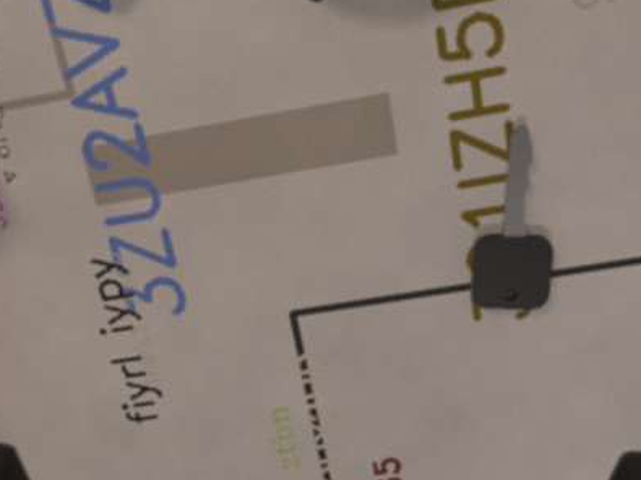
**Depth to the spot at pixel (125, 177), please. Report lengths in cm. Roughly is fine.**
23

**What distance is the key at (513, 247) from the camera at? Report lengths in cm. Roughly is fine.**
23

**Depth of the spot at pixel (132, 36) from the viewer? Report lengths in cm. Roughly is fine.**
21

